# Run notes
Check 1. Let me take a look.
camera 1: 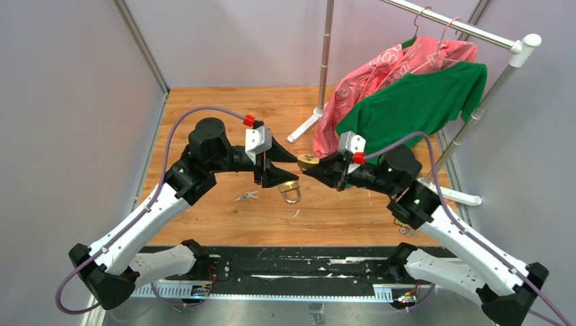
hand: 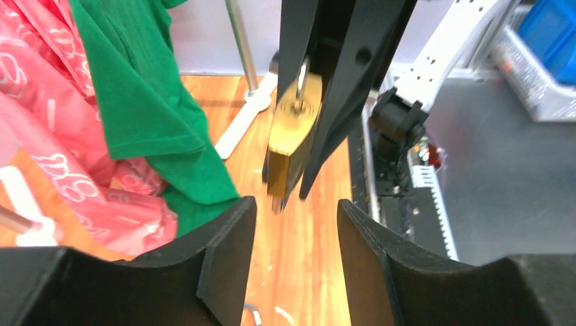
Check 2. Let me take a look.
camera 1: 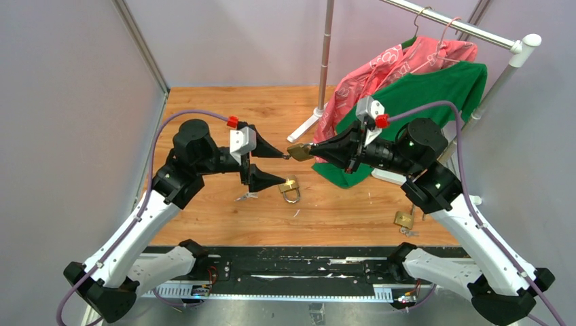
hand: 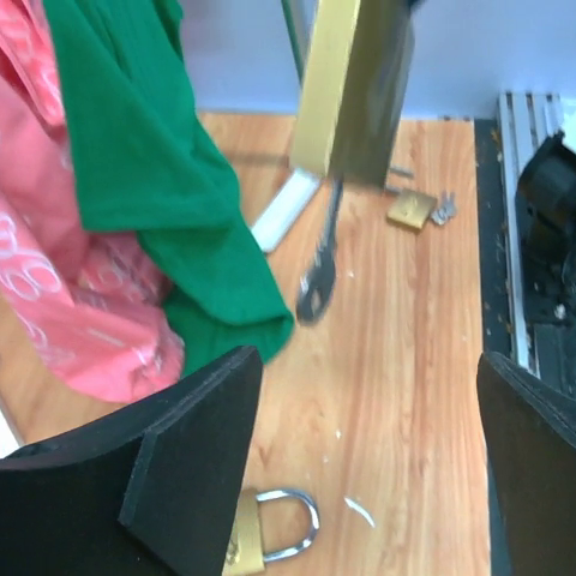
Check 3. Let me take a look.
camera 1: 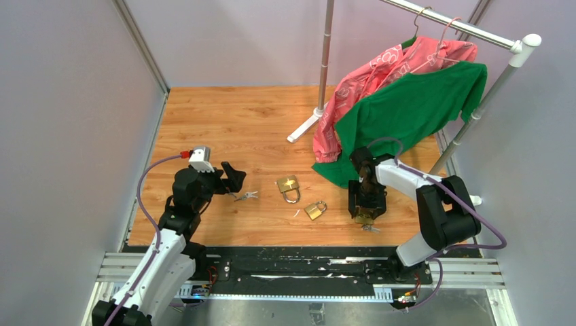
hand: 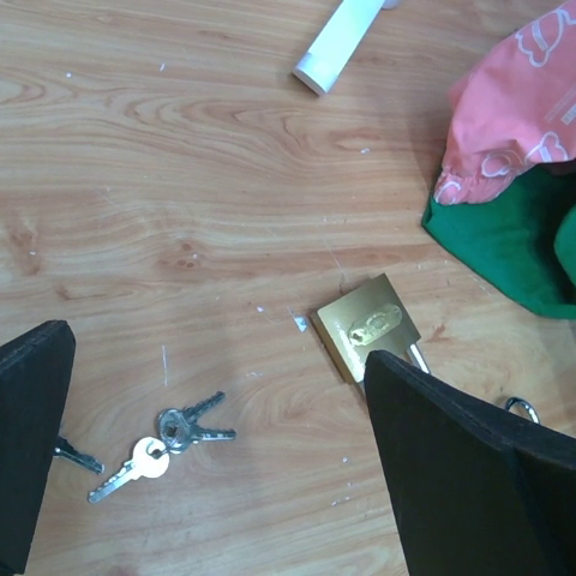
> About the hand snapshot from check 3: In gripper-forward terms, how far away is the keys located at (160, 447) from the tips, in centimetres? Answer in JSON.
{"estimate_cm": 2.7}
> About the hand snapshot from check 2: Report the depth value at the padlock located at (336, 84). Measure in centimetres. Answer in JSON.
{"estimate_cm": 9.8}
